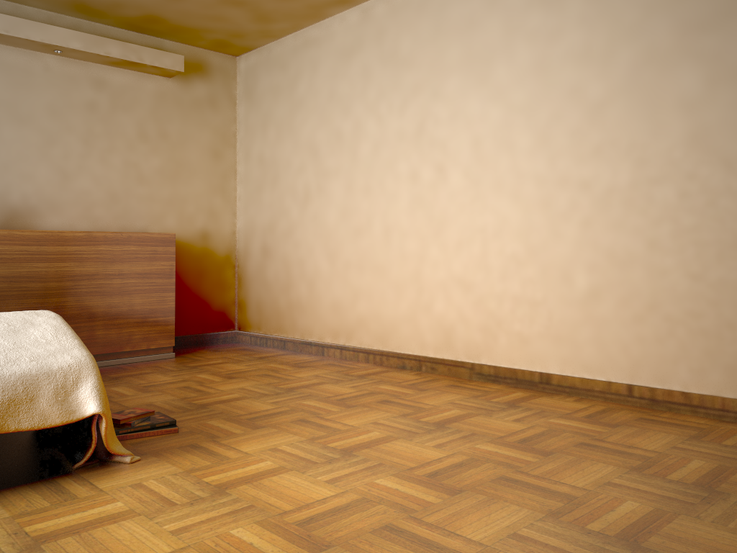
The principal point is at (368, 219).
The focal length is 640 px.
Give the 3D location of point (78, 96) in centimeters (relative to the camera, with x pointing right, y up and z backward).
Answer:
(-211, 89, -463)

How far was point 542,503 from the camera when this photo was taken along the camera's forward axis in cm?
181

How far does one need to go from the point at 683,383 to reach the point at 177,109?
410cm

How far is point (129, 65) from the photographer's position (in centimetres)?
477

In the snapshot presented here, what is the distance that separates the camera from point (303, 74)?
4.89 metres

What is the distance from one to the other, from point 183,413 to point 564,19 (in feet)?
8.89

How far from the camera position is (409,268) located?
4.02 m

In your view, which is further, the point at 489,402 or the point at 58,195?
the point at 58,195

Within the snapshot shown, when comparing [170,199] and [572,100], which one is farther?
[170,199]

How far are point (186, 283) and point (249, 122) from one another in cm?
144

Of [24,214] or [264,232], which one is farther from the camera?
[264,232]

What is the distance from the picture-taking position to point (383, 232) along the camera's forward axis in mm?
4205

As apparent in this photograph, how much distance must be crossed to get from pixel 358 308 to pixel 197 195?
1806 millimetres

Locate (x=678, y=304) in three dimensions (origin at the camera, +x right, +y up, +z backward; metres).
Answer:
(1.39, -0.38, -2.85)

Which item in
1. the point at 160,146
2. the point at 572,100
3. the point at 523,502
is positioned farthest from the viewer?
the point at 160,146

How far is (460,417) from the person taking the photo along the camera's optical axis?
279 cm

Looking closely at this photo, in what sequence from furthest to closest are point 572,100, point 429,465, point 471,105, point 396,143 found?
point 396,143, point 471,105, point 572,100, point 429,465

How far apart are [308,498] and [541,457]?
859mm

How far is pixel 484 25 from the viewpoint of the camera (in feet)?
12.1

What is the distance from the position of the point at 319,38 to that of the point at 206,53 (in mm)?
1168

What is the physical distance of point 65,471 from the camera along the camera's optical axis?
2119 mm

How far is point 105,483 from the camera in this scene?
2.00m

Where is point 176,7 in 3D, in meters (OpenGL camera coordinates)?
(-1.35, 1.49, -4.47)
